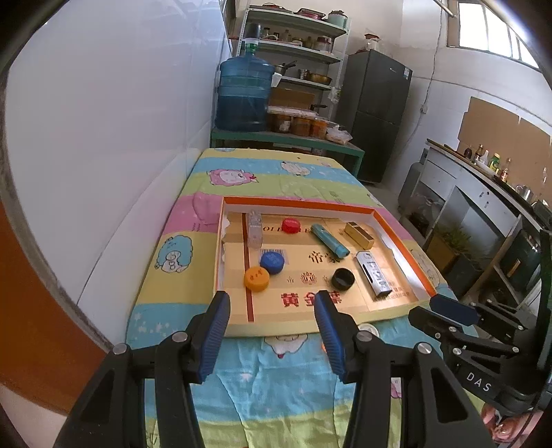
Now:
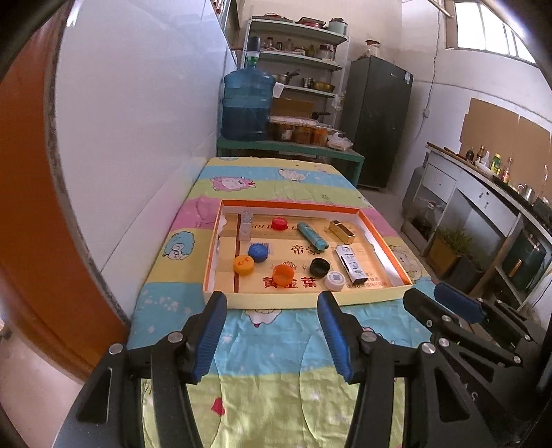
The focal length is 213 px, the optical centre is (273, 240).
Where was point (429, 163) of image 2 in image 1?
[428, 160]
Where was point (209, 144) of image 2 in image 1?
[204, 135]
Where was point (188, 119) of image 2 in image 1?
[183, 104]
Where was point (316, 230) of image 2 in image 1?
[332, 233]
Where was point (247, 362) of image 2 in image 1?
[273, 403]
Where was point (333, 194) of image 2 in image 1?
[342, 191]
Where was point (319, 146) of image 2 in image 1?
[318, 138]
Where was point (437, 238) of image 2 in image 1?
[436, 235]
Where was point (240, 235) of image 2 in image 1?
[249, 241]
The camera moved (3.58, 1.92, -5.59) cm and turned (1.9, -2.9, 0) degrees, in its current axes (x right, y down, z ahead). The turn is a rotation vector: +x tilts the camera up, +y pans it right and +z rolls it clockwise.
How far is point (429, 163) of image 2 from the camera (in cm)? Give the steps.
Same point in image 1: (428, 160)
Lens distortion: too large to triangulate
Depth ~ 115.6 cm
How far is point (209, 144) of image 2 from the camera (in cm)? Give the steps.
Same point in image 1: (204, 135)
Lens distortion: too large to triangulate
Depth ~ 77.4 cm
